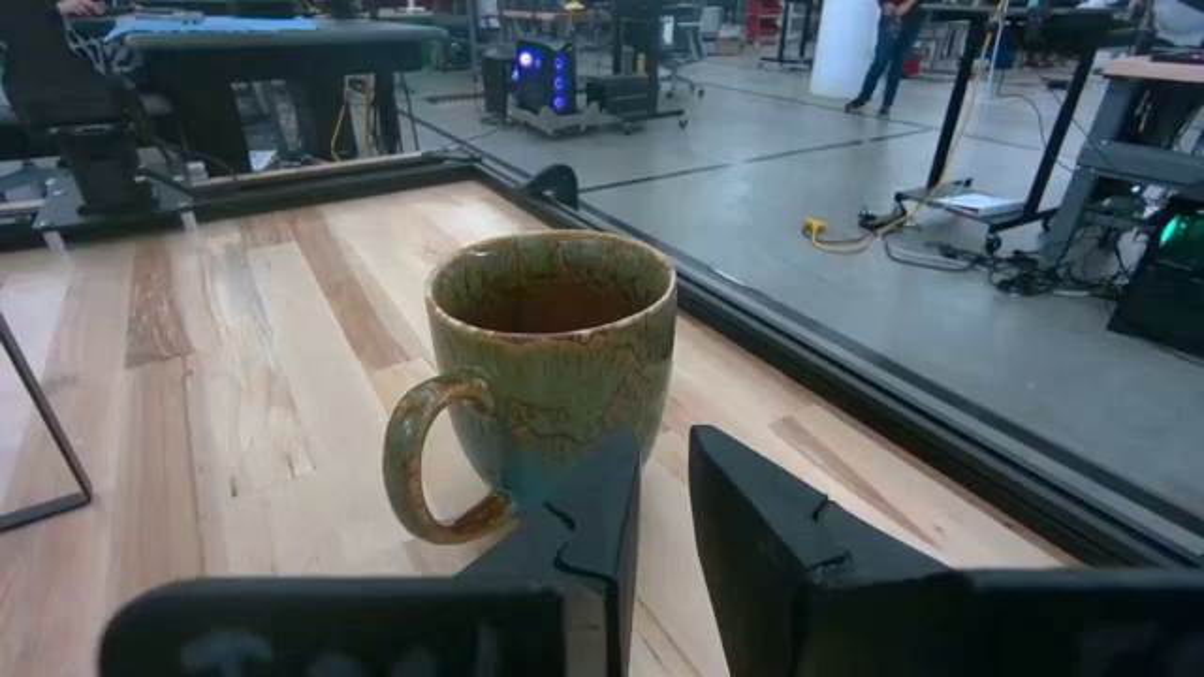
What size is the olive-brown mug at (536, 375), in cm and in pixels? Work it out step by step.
Real size ~ 13.6 cm
Edges: (495, 528), (576, 231)
Size in pixels = sqrt((576 - 495)**2 + (528 - 231)**2) = 308 px
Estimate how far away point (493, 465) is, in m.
0.246
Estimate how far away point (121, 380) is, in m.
0.379
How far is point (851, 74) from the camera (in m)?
5.709
